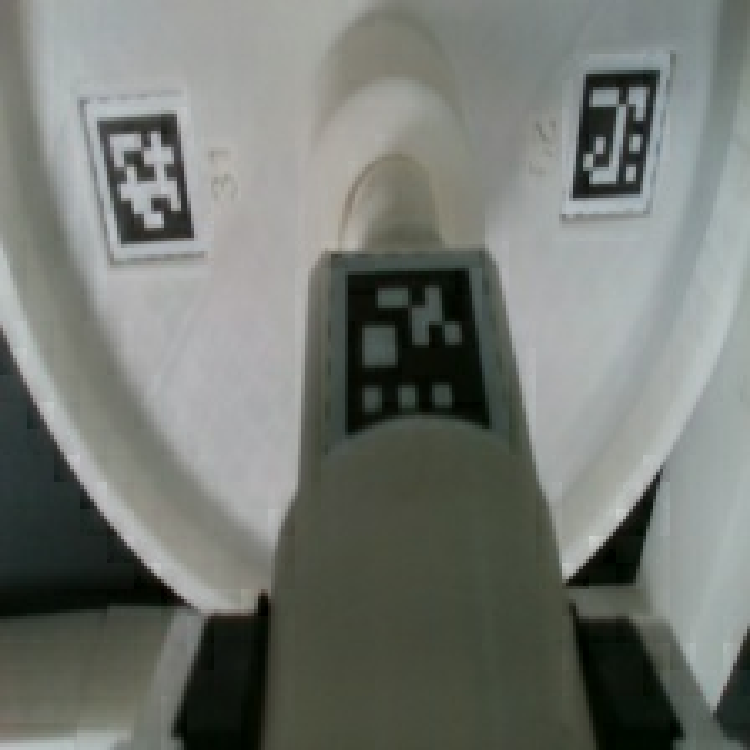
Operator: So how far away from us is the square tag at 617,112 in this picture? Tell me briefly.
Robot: The camera is 14.6 centimeters from the square tag at 617,112.
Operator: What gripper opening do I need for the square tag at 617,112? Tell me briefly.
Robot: Looks like 2.5 centimeters.
